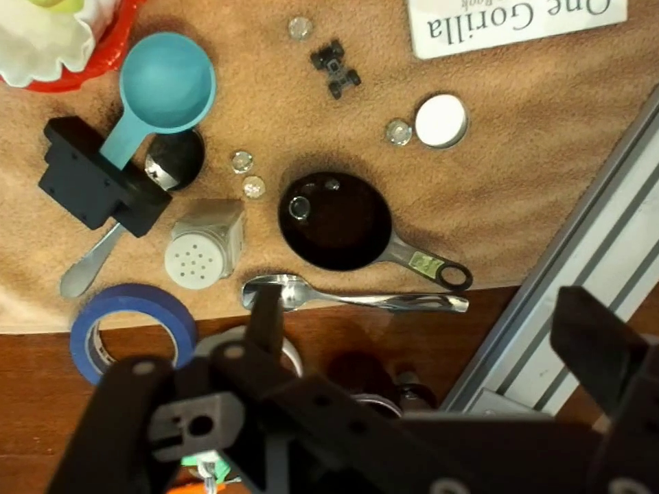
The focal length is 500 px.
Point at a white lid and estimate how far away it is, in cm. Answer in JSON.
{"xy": [194, 261], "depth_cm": 34.3}
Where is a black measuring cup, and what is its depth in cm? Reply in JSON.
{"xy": [333, 219], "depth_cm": 43.6}
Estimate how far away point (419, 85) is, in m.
0.403
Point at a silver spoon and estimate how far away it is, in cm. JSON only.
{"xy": [386, 301], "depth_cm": 46.7}
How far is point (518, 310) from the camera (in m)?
0.461
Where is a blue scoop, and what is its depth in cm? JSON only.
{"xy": [169, 83], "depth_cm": 39.8}
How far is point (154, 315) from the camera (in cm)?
43.9
